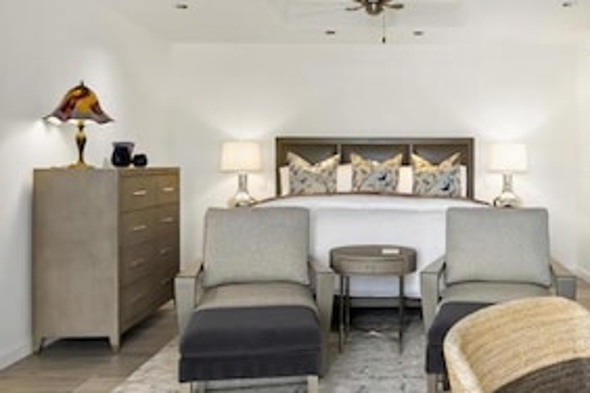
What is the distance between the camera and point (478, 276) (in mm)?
3305

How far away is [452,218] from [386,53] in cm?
340

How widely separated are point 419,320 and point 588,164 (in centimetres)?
265

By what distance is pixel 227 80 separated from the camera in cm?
667

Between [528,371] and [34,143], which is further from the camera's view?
[34,143]

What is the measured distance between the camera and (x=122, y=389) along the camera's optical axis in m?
3.39

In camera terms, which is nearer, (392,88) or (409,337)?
(409,337)

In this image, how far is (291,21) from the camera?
555 cm

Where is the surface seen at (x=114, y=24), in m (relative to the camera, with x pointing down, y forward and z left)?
(-1.45, 5.30, 1.45)

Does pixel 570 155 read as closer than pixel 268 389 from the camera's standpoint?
No

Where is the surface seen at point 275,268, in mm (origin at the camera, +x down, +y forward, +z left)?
(404, 3488, 84)

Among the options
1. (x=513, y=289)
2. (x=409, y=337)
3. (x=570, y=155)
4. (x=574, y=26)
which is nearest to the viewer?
(x=513, y=289)

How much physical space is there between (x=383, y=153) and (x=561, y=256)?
7.36 feet

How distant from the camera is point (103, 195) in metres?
4.02

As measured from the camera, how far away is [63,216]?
4053 mm

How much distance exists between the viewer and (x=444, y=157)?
628 centimetres

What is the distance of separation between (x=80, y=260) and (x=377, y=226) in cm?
190

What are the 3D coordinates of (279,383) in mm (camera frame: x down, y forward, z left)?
(1010, 3359, 56)

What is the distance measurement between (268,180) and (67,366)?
3.18 metres

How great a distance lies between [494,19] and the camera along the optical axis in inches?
197

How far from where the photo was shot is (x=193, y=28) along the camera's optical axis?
19.1 ft

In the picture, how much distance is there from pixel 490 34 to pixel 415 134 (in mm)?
1356

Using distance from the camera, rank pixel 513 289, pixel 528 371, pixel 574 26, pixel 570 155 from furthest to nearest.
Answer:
pixel 570 155 > pixel 574 26 > pixel 513 289 > pixel 528 371
